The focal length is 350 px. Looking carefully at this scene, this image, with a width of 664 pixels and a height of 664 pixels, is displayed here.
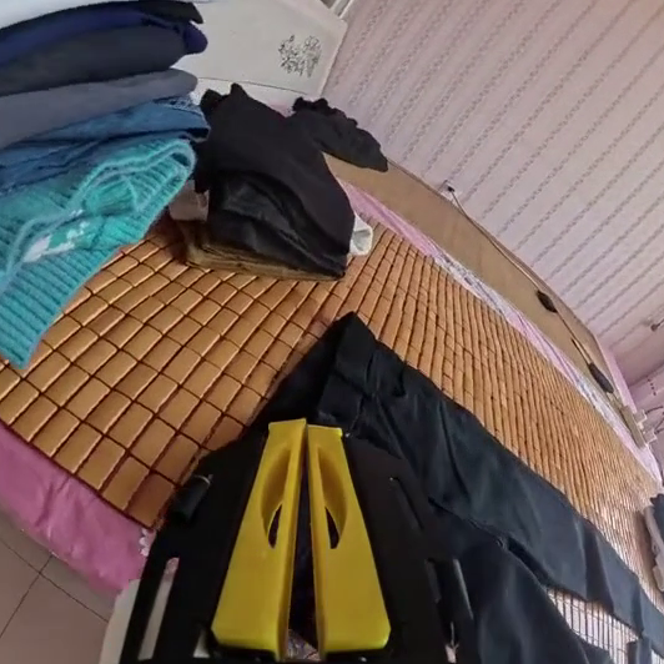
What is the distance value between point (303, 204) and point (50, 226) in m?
0.276

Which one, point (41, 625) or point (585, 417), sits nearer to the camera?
point (41, 625)

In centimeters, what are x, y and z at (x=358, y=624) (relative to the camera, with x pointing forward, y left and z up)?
(5.0, -0.6, -5.4)

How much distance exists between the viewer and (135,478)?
21.6 centimetres

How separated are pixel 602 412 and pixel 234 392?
1202 mm

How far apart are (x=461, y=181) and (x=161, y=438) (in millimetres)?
1903

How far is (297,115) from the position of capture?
1.251 m

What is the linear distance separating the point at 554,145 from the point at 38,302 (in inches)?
80.82

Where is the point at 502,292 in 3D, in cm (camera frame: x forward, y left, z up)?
(108.9, -55.1, 14.8)

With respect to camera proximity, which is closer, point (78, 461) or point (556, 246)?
point (78, 461)

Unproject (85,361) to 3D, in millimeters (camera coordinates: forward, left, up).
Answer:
(263, 215, -15)

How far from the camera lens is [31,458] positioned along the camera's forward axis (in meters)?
0.189

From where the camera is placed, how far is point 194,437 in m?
0.263

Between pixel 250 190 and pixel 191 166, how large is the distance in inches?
2.94

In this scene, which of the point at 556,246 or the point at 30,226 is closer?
the point at 30,226

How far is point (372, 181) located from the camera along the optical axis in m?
1.200

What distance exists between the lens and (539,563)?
35.4 cm

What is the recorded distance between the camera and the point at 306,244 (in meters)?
0.451

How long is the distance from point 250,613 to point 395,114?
201.7cm

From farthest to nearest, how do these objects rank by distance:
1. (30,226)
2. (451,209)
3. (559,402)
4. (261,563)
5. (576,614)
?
(451,209)
(559,402)
(576,614)
(30,226)
(261,563)

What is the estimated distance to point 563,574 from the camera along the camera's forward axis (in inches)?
14.44

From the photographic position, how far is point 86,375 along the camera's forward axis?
25.4cm

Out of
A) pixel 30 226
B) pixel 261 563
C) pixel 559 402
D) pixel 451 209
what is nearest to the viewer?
pixel 261 563
